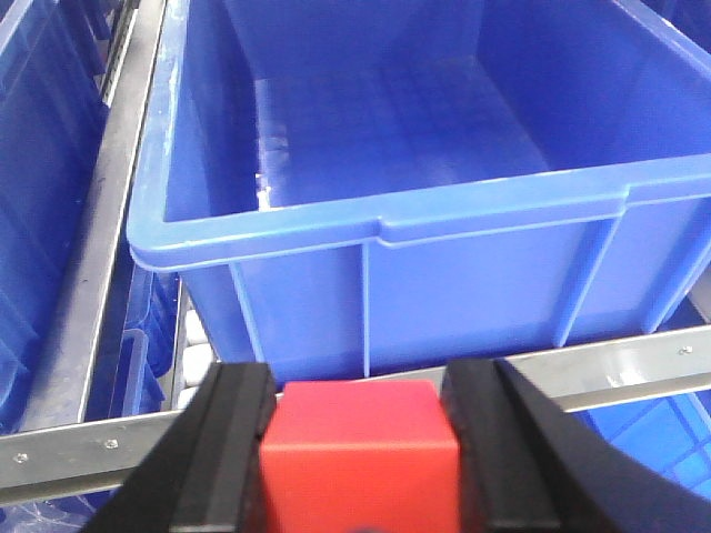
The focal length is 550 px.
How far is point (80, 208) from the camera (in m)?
0.51
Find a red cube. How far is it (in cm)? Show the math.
Pixel: (359, 454)
Opposite edges: (261, 456), (458, 456)
Size in pixels = 458 - 261 = 197 px
Actual size: about 3.2 cm
Depth = focal length * actual size / size in pixels = 550 * 3.2 / 197 = 8.9 cm
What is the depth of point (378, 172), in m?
0.55
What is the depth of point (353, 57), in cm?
68.4
